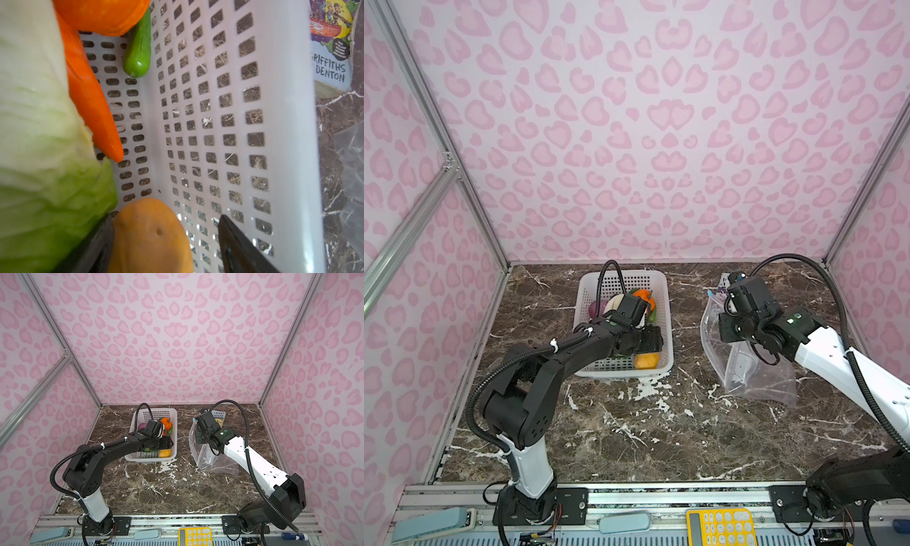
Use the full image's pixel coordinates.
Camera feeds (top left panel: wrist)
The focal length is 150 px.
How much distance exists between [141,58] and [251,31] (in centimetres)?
8.4

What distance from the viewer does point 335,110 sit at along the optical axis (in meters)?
0.310

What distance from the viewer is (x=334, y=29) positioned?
246 millimetres

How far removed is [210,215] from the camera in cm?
11.3

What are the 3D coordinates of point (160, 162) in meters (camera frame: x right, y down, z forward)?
(-0.022, 0.024, 0.147)

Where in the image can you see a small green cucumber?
[138,52]

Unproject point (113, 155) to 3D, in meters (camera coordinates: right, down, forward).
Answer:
(-0.051, 0.014, 0.108)

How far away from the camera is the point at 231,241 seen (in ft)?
0.257

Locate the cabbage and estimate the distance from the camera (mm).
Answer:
[11, 118], 45 mm

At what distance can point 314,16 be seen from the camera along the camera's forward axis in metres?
0.230

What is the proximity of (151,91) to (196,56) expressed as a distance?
0.057 metres

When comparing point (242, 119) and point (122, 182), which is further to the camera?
point (122, 182)

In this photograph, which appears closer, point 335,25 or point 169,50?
point 169,50

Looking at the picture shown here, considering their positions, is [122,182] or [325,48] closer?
[122,182]

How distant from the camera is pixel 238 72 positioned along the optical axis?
81mm

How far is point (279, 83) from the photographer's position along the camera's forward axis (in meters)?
0.070

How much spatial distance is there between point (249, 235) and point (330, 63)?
0.268 metres

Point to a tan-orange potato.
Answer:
[150, 236]

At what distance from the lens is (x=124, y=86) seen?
0.133 m

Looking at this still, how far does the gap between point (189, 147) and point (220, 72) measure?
0.175 feet
